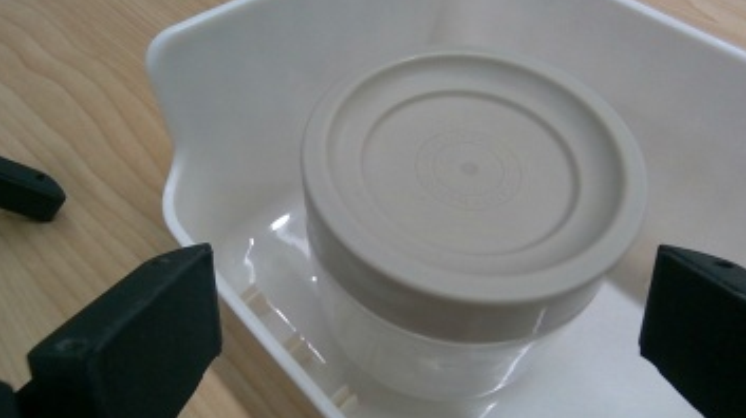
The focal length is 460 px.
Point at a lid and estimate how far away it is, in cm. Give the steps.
Pixel: (474, 165)
Edges: (305, 149), (642, 205)
Size in pixels = sqrt((642 - 305)**2 + (205 - 149)**2) = 342 px
True size ~ 7.4 cm
Depth = focal length * true size / size in pixels = 460 * 7.4 / 342 = 10.0 cm
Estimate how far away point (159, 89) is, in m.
0.131
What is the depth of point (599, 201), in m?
0.100
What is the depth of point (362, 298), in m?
0.101
